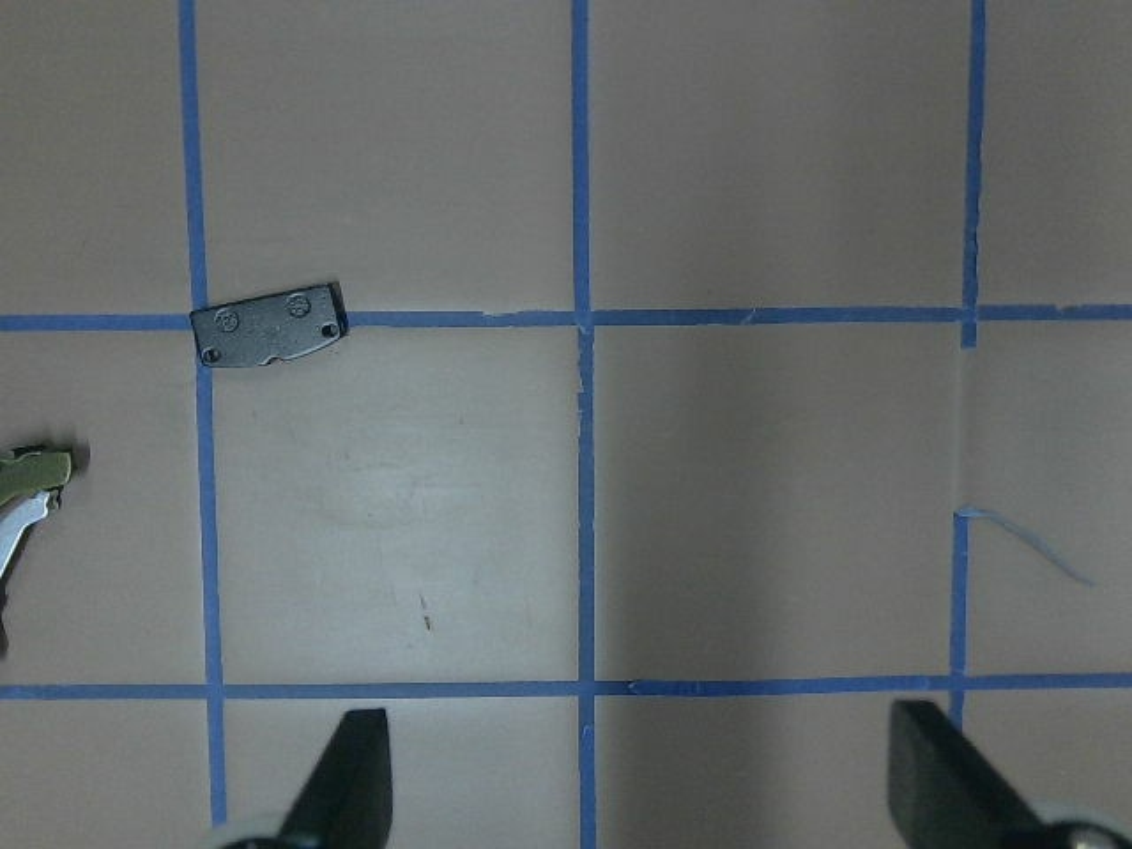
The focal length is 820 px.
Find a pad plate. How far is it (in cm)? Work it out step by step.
Location: (269, 328)
Edges: (196, 344), (345, 313)
Apparent size = √((345 - 196)² + (344 - 313)²) = 152 px
Actual size ≈ 9.3 cm
Distance = focal length · actual size / apparent size = 820 · 9.3 / 152 = 50.2 cm
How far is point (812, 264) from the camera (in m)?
0.51
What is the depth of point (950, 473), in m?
0.52
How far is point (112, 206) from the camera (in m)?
0.51
